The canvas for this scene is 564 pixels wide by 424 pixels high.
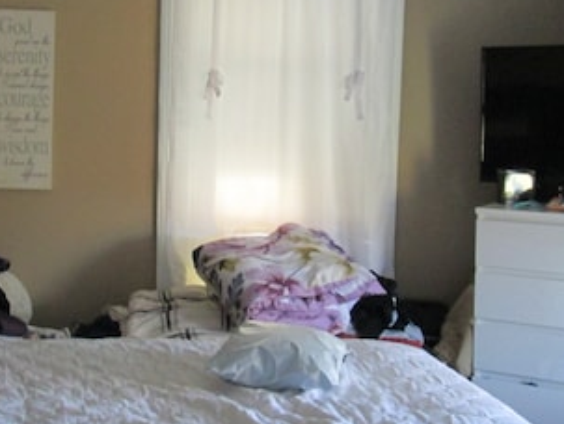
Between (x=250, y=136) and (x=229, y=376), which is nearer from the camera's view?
(x=229, y=376)

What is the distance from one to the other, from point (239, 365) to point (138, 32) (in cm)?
184

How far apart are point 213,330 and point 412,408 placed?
1.13 metres

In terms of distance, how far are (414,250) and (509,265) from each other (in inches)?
26.1

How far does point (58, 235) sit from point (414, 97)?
67.5 inches

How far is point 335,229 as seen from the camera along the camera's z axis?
375cm

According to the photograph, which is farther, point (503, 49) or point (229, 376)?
point (503, 49)

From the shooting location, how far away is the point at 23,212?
3.55 m

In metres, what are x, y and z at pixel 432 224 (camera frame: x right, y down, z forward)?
(0.68, 0.05, 3.88)

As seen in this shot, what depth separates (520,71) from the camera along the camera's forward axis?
11.7 ft

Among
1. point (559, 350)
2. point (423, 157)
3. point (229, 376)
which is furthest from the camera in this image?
point (423, 157)

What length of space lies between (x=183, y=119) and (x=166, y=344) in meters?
1.29

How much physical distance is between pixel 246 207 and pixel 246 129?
35 cm

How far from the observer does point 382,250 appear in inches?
149

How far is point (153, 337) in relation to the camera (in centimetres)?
308

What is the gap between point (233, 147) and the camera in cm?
365

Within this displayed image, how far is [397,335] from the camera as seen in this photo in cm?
338

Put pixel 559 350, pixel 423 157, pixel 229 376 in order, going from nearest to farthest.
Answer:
pixel 229 376 < pixel 559 350 < pixel 423 157

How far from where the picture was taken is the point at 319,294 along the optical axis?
124 inches

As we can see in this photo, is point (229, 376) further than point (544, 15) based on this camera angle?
No

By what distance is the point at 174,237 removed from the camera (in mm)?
3610

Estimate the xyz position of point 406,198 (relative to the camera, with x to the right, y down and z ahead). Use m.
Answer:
(0.56, -0.07, 3.85)

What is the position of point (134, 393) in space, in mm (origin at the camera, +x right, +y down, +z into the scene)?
(-391, 480, 2188)
